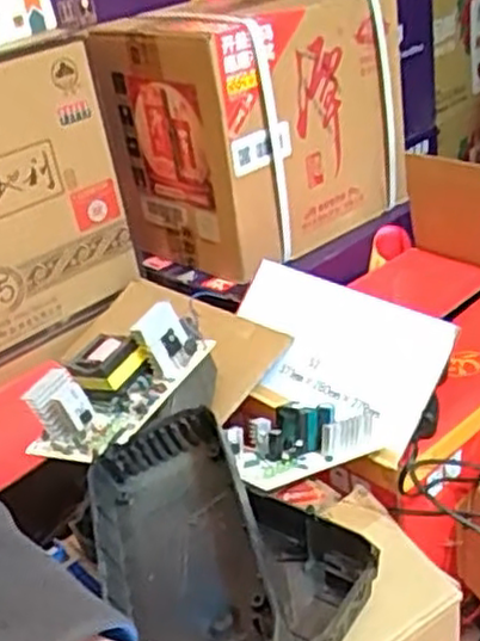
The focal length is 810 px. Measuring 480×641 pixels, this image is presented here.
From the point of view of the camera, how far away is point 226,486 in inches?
22.71

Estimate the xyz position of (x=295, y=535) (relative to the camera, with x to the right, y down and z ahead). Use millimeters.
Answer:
(42, 161, 599)

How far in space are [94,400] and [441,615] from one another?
339mm

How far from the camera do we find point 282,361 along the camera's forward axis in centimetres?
83.9

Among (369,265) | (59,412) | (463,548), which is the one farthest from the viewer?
(369,265)

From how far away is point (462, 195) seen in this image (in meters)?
0.974

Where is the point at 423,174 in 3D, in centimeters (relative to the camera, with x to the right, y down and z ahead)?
(22.8, -18.1, 100.3)

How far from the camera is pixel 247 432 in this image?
0.715 meters

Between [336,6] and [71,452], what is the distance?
1.931 feet

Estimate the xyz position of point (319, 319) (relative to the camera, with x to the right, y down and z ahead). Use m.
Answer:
(0.082, -0.001, 0.833)

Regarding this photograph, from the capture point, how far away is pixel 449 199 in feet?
3.265

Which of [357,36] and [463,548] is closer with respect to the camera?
[463,548]

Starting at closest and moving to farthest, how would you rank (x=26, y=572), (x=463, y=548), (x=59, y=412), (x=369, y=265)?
(x=26, y=572) < (x=59, y=412) < (x=463, y=548) < (x=369, y=265)

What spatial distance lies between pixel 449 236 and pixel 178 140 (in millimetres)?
363

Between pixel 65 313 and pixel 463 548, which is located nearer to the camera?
pixel 463 548

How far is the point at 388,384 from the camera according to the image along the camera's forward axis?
76.2 cm

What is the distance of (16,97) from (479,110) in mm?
1020

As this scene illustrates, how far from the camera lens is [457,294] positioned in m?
1.042

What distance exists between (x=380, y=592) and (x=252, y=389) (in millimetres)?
285

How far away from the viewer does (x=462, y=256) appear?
102.5 cm

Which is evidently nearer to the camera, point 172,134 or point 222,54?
point 222,54

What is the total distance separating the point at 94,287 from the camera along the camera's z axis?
39.45 inches

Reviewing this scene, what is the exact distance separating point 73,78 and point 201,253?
0.247 meters
